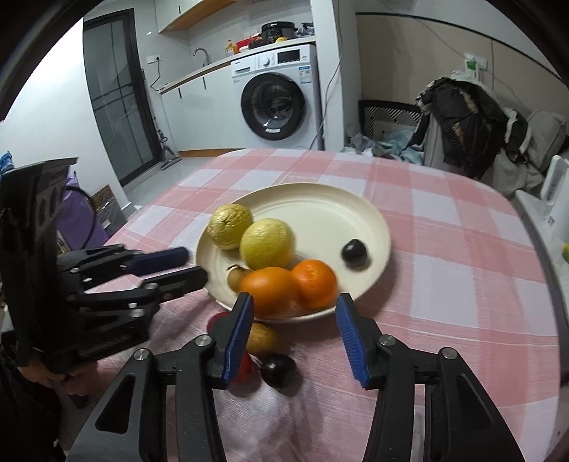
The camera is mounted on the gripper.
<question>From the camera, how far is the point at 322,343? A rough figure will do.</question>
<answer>It's 16 cm away.</answer>
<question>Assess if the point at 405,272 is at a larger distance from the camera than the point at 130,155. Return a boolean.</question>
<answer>false</answer>
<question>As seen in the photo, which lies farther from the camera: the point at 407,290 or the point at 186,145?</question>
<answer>The point at 186,145, by depth.</answer>
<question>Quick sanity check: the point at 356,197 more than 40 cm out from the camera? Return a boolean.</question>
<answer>false</answer>
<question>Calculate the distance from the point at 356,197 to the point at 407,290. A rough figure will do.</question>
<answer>My estimate is 12 cm.</answer>
